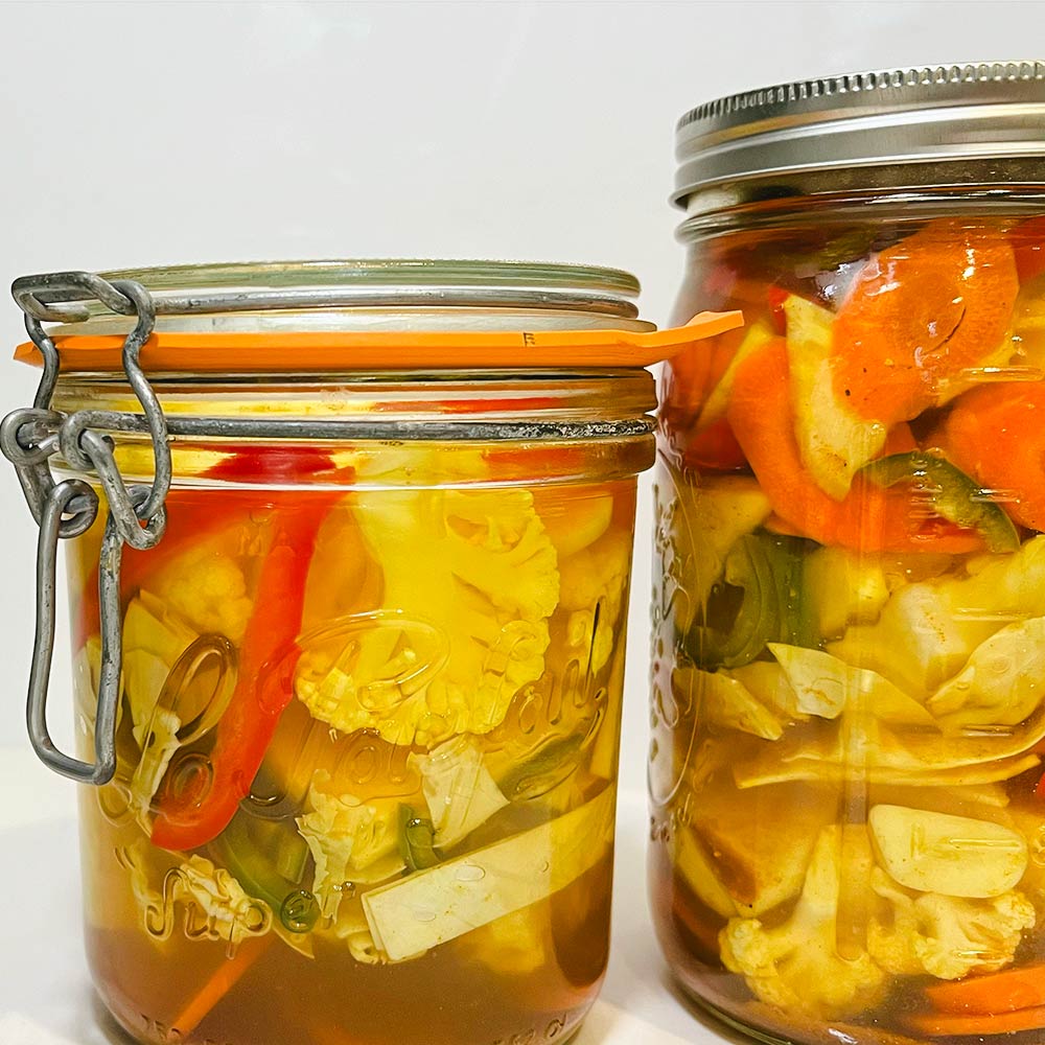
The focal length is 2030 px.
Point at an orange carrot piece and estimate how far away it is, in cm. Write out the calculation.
Location: (803, 492)
Opposite edges: (734, 396), (959, 553)
Size in pixels = √((959 − 734)² + (553 − 396)²) = 274 px
True size ≈ 5.0 cm
Depth = focal length × true size ÷ size in pixels = 2030 × 5.0 ÷ 274 = 37.0 cm
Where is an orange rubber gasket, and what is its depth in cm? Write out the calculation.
Location: (386, 348)
Opposite edges: (15, 353), (741, 322)
Size in pixels = √((741 − 15)² + (353 − 322)²) = 727 px
True size ≈ 12.0 cm
Depth = focal length × true size ÷ size in pixels = 2030 × 12.0 ÷ 727 = 33.5 cm
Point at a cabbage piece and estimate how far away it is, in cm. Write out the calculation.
Location: (488, 881)
Opposite edges: (373, 935), (611, 825)
Size in pixels = √((611 − 373)² + (935 − 825)²) = 262 px
True size ≈ 4.7 cm
Depth = focal length × true size ÷ size in pixels = 2030 × 4.7 ÷ 262 = 36.4 cm
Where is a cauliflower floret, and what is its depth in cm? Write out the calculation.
Location: (449, 598)
Opposite edges: (372, 727), (518, 489)
Size in pixels = √((518 − 372)² + (727 − 489)²) = 279 px
True size ≈ 4.8 cm
Depth = focal length × true size ÷ size in pixels = 2030 × 4.8 ÷ 279 = 34.9 cm
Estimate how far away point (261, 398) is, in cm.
34.1
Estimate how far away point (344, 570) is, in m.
0.345
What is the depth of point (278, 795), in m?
0.351
